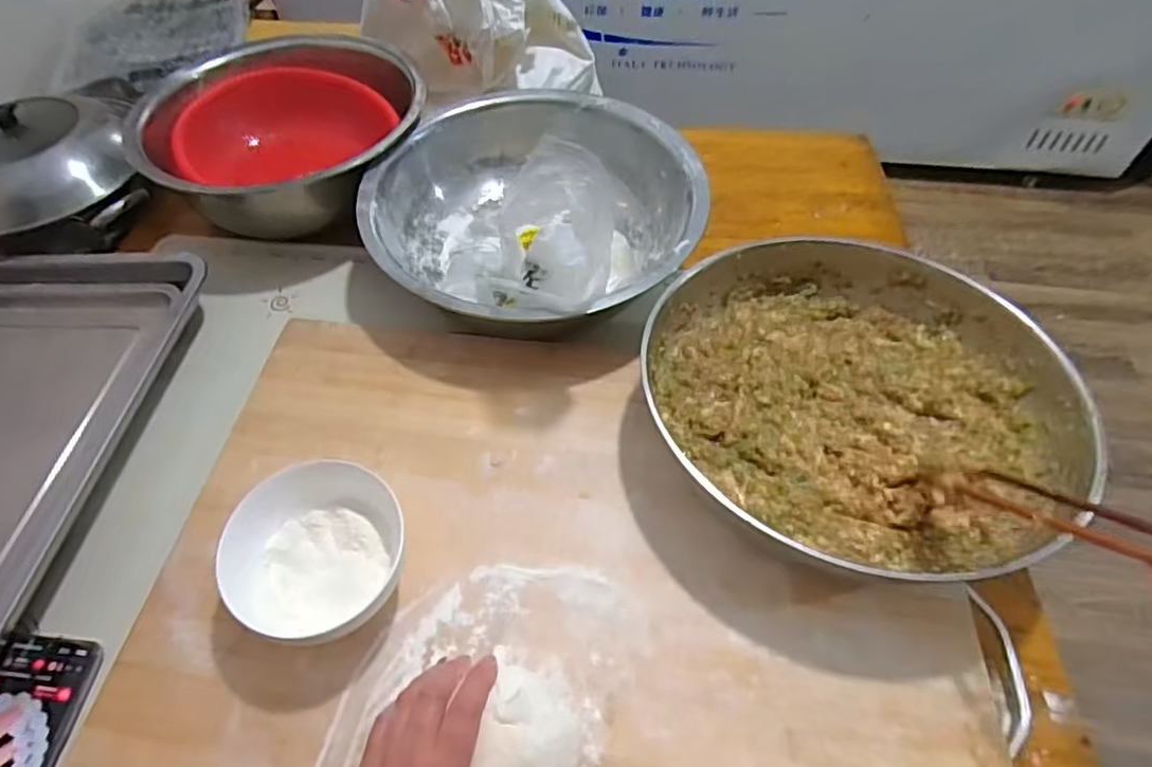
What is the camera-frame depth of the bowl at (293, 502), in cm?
46.8
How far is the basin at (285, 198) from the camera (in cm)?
81.5
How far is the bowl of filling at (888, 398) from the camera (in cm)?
51.9
